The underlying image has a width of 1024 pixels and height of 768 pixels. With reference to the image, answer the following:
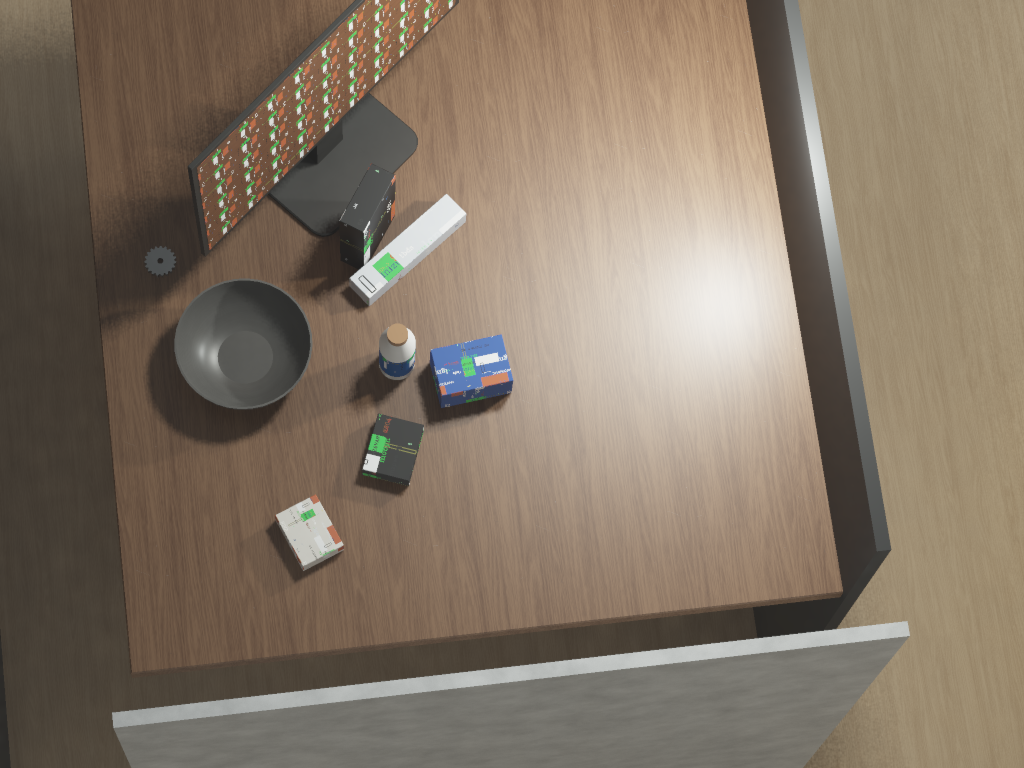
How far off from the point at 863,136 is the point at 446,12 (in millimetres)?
1250

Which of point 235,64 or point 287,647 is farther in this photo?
point 235,64

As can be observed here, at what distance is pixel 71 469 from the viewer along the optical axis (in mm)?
5005

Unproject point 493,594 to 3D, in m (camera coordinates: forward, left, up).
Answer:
(4.126, 0.026, -0.300)

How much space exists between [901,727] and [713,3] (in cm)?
132.2

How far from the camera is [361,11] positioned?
392.7cm

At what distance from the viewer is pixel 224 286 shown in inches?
164.72

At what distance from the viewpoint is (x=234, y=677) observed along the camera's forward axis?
16.103 ft

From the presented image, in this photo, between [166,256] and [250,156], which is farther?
[166,256]

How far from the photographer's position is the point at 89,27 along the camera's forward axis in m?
4.361

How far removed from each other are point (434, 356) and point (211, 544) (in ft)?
1.366

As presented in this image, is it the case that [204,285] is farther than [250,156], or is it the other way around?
[204,285]

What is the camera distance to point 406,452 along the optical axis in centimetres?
415.3

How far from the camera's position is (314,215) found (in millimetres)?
4276

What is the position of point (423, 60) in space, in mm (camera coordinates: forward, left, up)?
(4370, 133, 487)

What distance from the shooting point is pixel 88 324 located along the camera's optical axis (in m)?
5.085

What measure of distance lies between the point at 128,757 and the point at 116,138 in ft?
3.111

